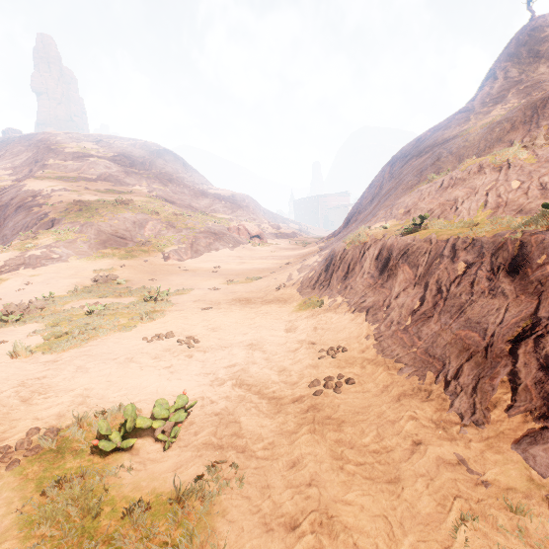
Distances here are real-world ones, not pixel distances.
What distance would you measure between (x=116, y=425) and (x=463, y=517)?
15.1 feet

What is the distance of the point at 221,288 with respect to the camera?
15.3 metres

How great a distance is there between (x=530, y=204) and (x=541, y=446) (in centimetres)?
716

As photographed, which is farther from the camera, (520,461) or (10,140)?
(10,140)

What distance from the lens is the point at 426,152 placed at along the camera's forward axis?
77.8 ft

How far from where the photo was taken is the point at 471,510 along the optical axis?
2970mm

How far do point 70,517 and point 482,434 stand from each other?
457 cm

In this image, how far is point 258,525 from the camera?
10.4ft

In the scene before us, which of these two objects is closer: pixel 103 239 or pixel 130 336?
pixel 130 336

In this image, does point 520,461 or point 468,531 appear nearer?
point 468,531

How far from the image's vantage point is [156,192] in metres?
52.6

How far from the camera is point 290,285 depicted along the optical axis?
13.0 meters

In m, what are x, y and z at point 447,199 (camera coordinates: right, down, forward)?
(6.05, -2.61, 10.68)

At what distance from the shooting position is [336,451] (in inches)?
158

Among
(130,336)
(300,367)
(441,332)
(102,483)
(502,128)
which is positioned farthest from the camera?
(502,128)

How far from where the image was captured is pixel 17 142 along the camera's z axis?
210ft

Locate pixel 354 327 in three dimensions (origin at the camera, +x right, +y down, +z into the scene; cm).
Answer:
(191, 124, 746)

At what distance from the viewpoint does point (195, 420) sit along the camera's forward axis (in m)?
4.94

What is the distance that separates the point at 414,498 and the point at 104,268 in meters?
22.8

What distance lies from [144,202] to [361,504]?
136 feet

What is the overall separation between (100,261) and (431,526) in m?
25.3

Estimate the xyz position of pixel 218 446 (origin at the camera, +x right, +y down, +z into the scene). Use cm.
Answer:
(-73, 227, 432)

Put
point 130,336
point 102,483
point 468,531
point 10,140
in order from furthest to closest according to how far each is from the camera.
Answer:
1. point 10,140
2. point 130,336
3. point 102,483
4. point 468,531
